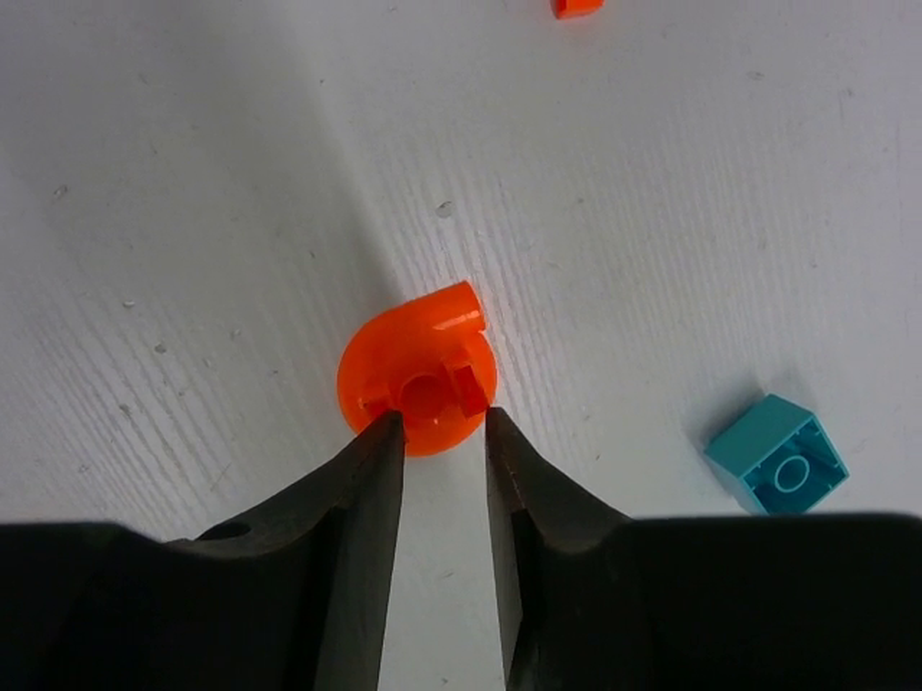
If this image were mirrored top-to-bottom, would the teal brick at (777, 455) then be to the left or right of the orange round lego at (418, 366)?
(a) right (b) left
(a)
Starting above the orange round lego at (418, 366), does the gripper need to move right in the image to reach the teal brick at (777, 455)?
(a) yes (b) no
(a)
